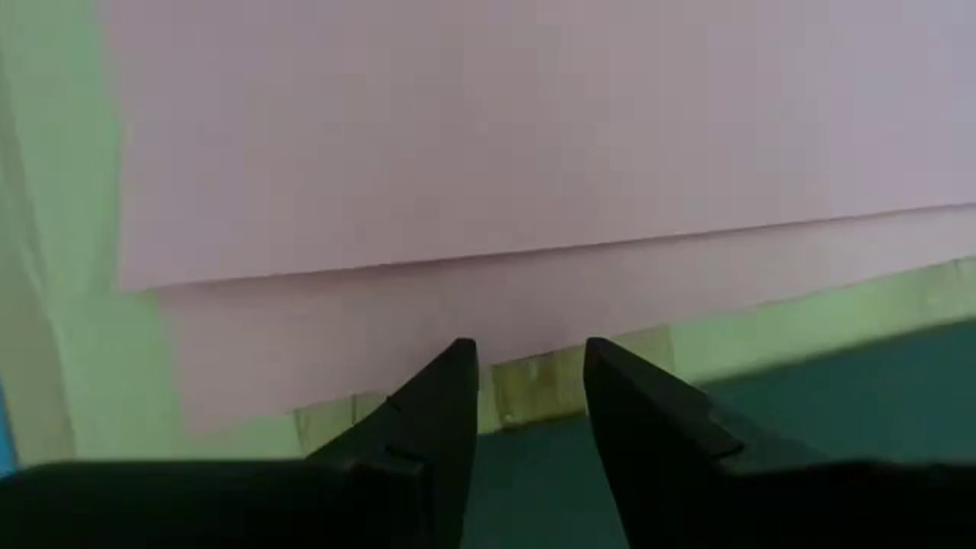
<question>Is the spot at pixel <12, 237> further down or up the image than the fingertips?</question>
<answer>up</answer>
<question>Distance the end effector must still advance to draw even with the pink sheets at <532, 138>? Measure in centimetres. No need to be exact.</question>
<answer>approx. 2 cm</answer>
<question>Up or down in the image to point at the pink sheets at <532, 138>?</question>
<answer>up</answer>
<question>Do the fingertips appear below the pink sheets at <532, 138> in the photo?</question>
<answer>yes</answer>
